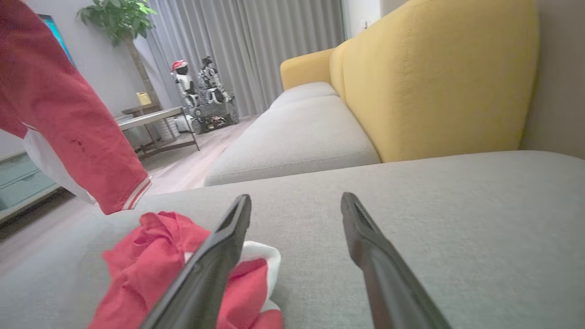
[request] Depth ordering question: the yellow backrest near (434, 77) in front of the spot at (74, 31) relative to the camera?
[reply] yes
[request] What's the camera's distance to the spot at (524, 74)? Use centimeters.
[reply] Looks like 44.7 centimeters.
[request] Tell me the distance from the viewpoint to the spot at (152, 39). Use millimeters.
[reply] I'd say 3502 millimeters.
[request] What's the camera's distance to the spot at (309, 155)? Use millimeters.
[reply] Roughly 661 millimeters.
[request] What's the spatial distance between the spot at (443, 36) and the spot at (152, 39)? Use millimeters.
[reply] It's about 4461 millimeters.
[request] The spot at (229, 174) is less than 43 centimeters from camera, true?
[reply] no
